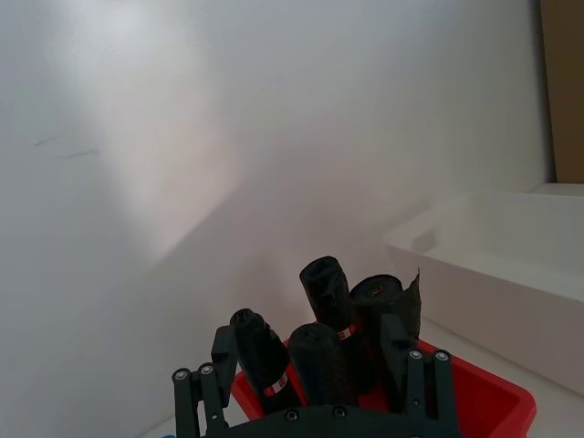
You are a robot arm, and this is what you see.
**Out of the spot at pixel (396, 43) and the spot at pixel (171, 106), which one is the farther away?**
the spot at pixel (396, 43)

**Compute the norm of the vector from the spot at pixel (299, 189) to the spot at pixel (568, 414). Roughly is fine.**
38 centimeters

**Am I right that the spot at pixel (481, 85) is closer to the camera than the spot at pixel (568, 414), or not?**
no

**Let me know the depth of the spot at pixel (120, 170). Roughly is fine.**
41 centimeters

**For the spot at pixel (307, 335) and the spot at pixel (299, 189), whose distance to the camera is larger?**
the spot at pixel (299, 189)

